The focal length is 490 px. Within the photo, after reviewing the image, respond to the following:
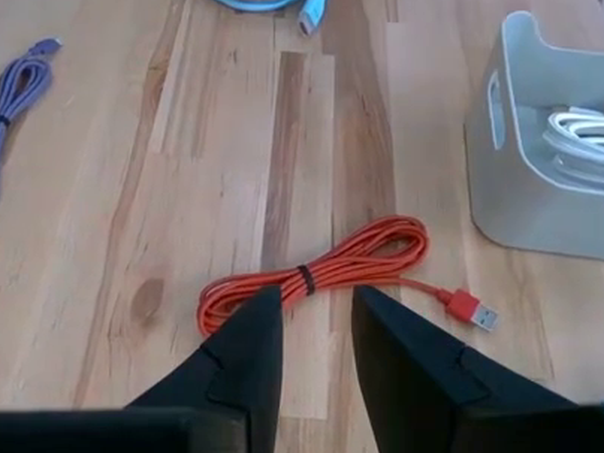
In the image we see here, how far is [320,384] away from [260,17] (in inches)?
12.02

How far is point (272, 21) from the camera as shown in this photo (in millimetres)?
410

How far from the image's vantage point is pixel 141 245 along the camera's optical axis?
0.30 metres

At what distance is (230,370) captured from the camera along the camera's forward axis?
0.07m

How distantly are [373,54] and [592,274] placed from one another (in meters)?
0.23

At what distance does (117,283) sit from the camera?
0.29m

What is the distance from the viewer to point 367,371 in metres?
0.09

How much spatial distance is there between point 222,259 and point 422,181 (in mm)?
150

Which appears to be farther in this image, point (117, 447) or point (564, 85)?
point (564, 85)

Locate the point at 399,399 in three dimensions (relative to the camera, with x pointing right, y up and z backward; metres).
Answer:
(0.015, -0.027, -0.077)

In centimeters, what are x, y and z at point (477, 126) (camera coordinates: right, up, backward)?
(11.9, 6.8, -33.5)

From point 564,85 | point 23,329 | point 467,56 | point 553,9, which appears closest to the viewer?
point 23,329

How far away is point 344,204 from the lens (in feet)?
1.08

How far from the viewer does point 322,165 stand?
34.4cm

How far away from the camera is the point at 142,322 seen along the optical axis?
27.9cm

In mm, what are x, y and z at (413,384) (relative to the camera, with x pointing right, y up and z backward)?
(16, -23, -71)

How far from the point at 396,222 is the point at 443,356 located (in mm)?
249

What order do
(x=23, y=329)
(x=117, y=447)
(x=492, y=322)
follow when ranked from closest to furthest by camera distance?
(x=117, y=447)
(x=23, y=329)
(x=492, y=322)

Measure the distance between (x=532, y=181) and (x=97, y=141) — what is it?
0.918ft

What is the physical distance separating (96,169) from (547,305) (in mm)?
307

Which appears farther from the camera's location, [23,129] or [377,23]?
[377,23]

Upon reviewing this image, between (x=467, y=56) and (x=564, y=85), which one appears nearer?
(x=564, y=85)

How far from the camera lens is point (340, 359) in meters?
0.28
